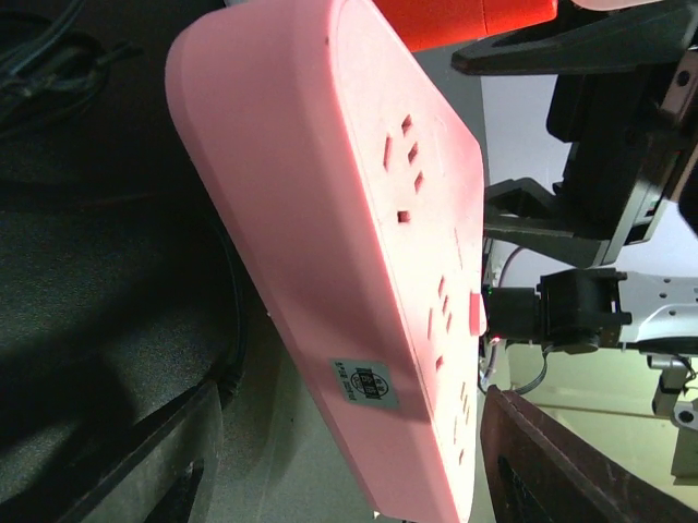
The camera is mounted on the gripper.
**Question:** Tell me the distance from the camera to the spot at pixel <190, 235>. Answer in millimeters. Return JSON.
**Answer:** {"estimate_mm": 111}

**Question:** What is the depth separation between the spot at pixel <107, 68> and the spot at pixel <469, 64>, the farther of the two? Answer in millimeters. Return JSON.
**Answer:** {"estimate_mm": 77}

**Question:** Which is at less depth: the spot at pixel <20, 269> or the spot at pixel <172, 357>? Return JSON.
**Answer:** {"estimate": "spot at pixel <20, 269>"}

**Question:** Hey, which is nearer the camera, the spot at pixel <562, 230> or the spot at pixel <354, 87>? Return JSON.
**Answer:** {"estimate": "spot at pixel <354, 87>"}

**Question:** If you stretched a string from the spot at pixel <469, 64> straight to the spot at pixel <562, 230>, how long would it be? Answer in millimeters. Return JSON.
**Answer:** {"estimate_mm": 94}

